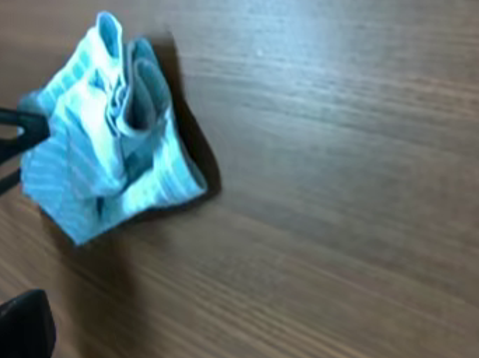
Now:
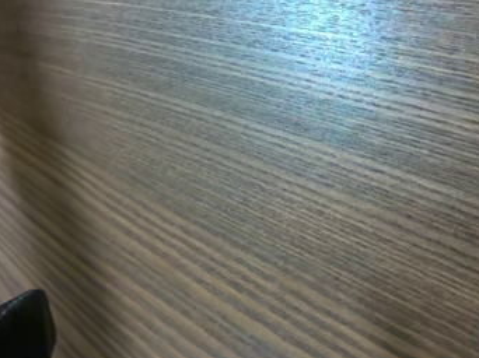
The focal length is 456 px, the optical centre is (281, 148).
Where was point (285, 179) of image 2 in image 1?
[250, 244]
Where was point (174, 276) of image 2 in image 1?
[184, 304]
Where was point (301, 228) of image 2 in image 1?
[260, 271]
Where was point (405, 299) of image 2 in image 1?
[313, 308]
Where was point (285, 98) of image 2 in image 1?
[249, 199]
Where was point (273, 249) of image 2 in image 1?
[245, 284]
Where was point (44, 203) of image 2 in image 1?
[86, 259]
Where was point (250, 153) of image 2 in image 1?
[230, 229]
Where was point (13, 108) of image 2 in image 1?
hidden
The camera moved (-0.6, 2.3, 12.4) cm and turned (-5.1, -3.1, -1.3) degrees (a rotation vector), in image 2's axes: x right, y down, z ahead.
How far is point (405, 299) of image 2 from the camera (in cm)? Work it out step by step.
Same point in image 1: (313, 308)
Lens distortion: small
Without the rotation = (313, 308) rotated by (5.1, 3.1, 1.3) degrees = (334, 265)
Shift in x = 334 − 405 = -71 px
Pixels from centre = 334 − 281 = 53 px
Depth = (focal length × move right − pixels from centre × move ahead) / shift = (456 × (-0.6) − 53 × 12.4) / (-71) = (-273.6 − 657.2) / (-71) = -930.8 / (-71) = 13.1 cm
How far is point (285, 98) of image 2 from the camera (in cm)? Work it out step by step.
Same point in image 1: (249, 199)
Lens distortion: small
Without the rotation = (249, 199) rotated by (5.1, 3.1, 1.3) degrees = (273, 158)
Shift in y = 158 − 98 = 60 px
Pixels from centre = 158 − 148 = 10 px
Depth = (focal length × move down − pixels from centre × move ahead) / shift = (456 × 2.3 − 10 × 12.4) / 60 = (1048.8 − 124) / 60 = 924.8 / 60 = 15.4 cm
